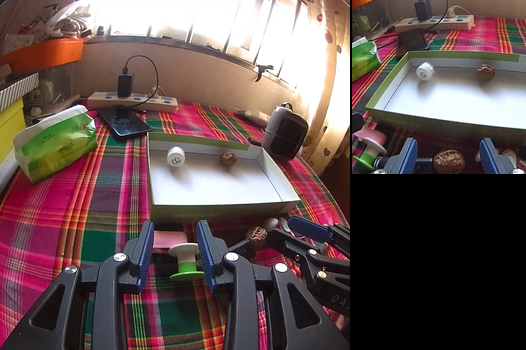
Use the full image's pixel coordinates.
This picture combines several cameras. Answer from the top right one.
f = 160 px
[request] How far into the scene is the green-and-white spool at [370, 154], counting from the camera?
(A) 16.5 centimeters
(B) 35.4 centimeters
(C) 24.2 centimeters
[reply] A
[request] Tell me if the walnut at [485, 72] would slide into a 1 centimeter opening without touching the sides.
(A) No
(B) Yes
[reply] A
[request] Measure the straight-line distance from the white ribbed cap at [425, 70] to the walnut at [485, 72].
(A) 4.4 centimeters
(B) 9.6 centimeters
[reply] B
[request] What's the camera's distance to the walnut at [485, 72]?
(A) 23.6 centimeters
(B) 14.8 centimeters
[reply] A
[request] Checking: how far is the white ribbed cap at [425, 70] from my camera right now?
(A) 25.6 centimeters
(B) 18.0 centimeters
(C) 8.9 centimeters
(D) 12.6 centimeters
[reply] A
